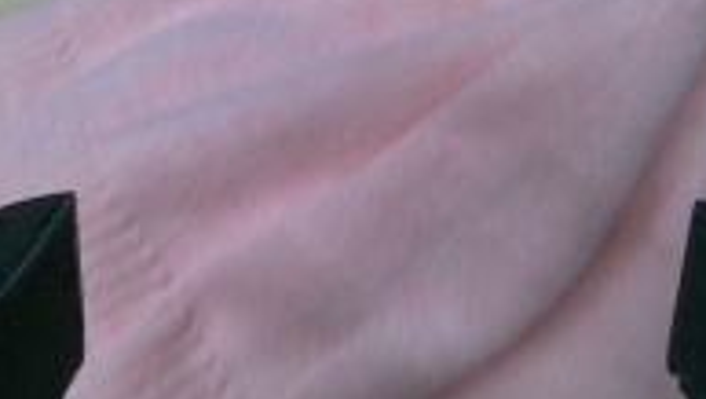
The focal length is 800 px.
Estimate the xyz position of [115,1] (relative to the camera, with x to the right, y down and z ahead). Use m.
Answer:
(-0.067, -0.056, 0.218)

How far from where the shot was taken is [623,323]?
171 mm

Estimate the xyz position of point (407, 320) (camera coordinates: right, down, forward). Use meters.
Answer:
(0.011, 0.024, 0.164)

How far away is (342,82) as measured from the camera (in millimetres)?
178

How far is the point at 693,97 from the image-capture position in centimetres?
18.4

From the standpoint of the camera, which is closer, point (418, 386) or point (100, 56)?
point (418, 386)

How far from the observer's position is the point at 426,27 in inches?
7.68

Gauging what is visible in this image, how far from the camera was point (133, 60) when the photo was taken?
202 mm

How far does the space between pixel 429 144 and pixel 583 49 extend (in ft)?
0.133

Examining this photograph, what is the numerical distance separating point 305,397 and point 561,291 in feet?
0.189

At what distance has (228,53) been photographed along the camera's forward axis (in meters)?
0.199

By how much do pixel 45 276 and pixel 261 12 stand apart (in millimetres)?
138

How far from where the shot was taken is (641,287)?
0.174 metres

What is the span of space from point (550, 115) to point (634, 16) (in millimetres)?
31

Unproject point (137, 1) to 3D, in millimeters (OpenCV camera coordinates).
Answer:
(-60, -55, 217)

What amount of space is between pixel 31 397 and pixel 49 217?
0.019 metres

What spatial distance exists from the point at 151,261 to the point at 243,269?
2.2 centimetres

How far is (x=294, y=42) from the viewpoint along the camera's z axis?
200mm

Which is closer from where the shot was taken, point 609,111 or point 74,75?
point 609,111

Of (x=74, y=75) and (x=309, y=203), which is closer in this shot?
(x=309, y=203)

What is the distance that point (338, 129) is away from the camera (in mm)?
177
